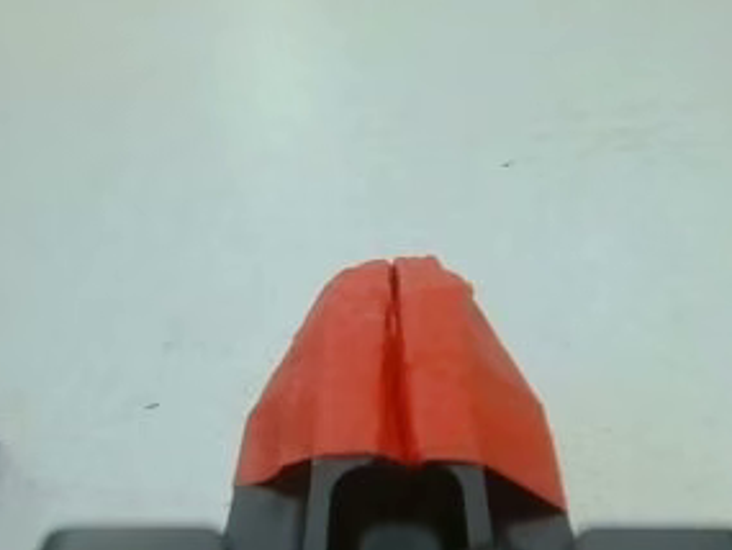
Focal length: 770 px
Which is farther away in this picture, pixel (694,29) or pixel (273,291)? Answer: Pixel (694,29).
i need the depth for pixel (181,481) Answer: 16 centimetres.
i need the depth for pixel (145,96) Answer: 37 centimetres.
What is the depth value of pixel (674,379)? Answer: 16 centimetres.
